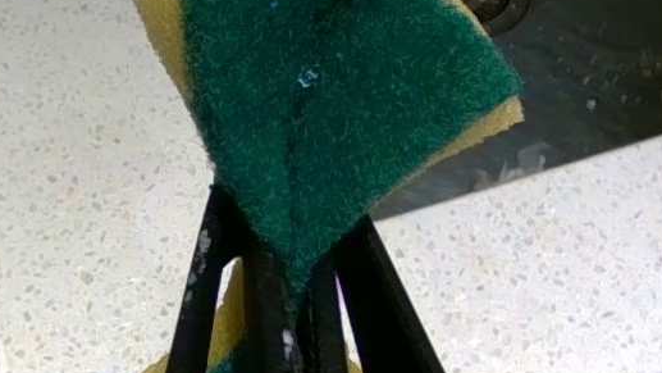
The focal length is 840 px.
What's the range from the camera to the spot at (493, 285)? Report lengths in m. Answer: 0.346m
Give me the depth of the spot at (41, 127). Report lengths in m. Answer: 0.340m
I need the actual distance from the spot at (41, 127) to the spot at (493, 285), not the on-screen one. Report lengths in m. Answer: 0.197m
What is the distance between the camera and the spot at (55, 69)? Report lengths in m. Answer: 0.355m
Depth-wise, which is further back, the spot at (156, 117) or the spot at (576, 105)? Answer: The spot at (576, 105)
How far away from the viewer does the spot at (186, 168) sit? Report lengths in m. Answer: 0.343m
